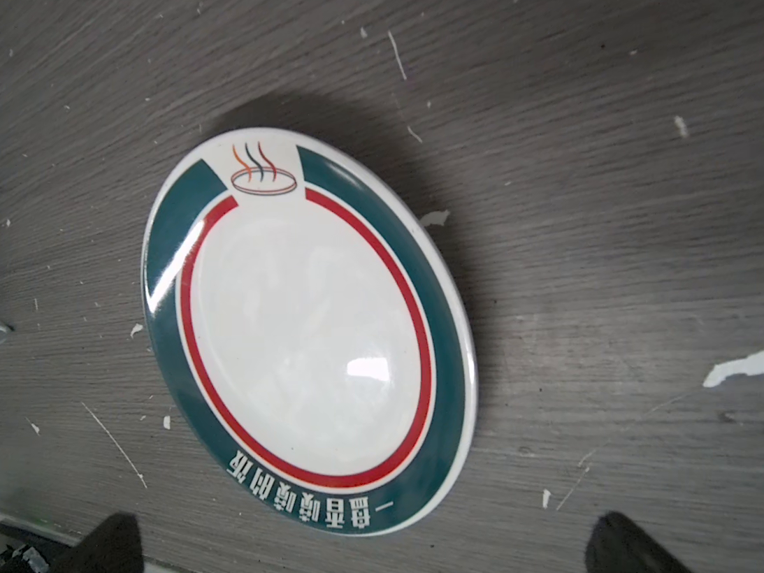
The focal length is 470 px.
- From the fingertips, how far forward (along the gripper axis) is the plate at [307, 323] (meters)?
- About 0.120 m.
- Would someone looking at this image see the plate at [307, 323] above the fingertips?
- Yes.
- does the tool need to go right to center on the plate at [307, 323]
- No.
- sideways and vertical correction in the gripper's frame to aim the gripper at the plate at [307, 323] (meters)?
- Left 0.033 m; down 0.030 m.
